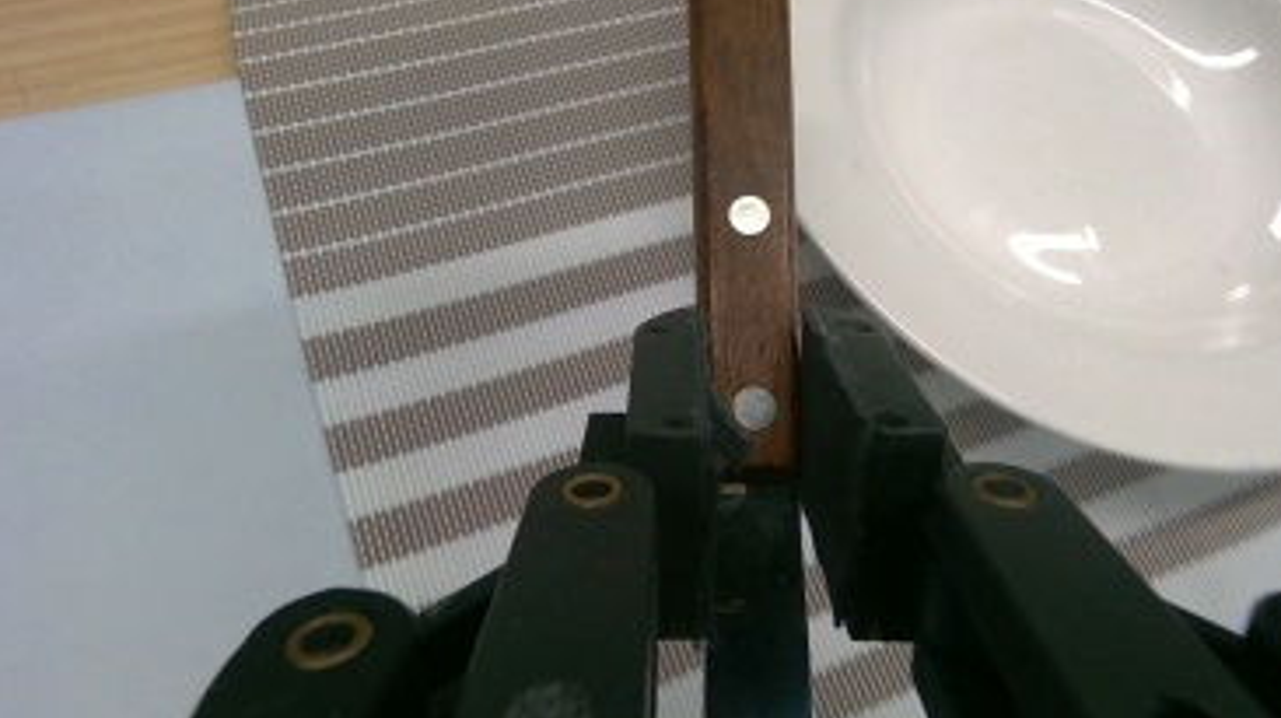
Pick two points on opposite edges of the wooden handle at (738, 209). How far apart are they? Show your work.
Actual span: about 1.3 cm
Edges: (694, 211), (789, 208)
Apparent span = sqrt((789 - 694)^2 + (211 - 208)^2) = 95 px
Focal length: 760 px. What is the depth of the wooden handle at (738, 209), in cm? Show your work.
Distance = focal length * actual span / apparent span = 760 * 1.3 / 95 = 10.4 cm
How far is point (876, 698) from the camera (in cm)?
17.3
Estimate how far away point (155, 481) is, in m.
0.170
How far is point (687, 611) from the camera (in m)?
0.077
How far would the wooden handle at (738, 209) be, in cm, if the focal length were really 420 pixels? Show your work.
Distance = focal length * actual span / apparent span = 420 * 1.3 / 95 = 5.7 cm
